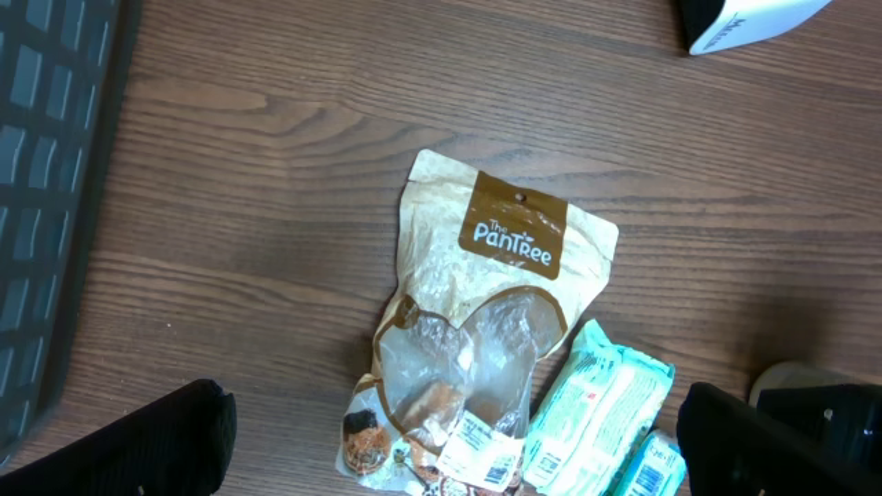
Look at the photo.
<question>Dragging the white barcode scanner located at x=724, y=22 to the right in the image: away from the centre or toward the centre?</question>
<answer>away from the centre</answer>
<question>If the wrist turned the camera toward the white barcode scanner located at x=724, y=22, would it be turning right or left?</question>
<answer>right</answer>
